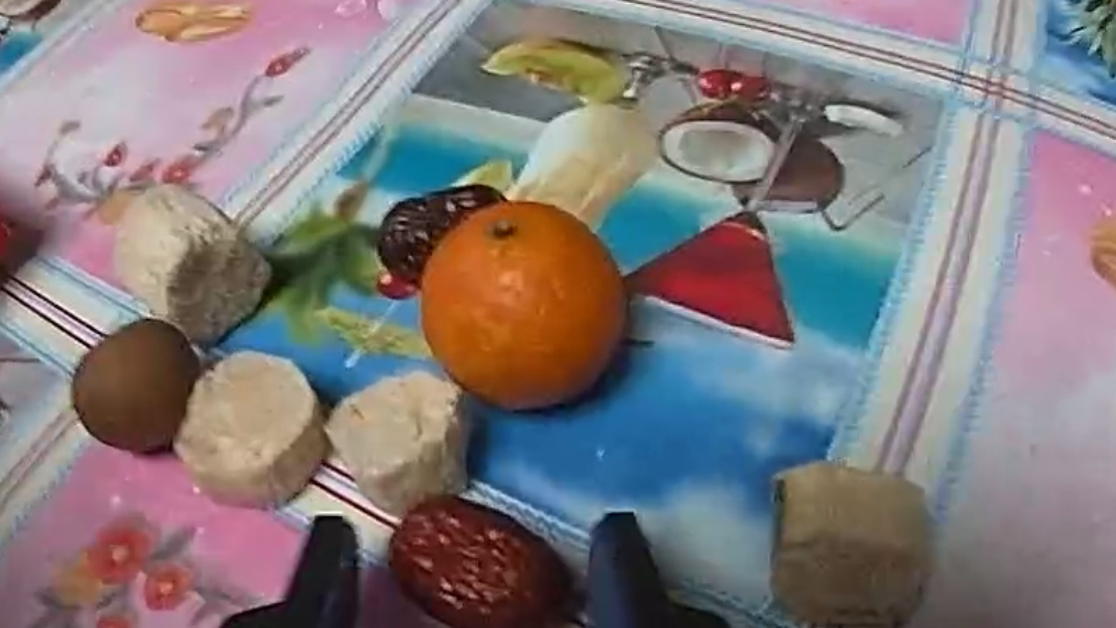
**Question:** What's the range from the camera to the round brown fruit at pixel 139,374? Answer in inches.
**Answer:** It's about 5.7 inches away.

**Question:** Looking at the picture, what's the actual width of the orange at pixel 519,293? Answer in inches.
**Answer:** About 1.3 inches across.

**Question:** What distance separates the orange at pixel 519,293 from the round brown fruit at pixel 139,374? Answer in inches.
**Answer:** The distance is about 2.7 inches.

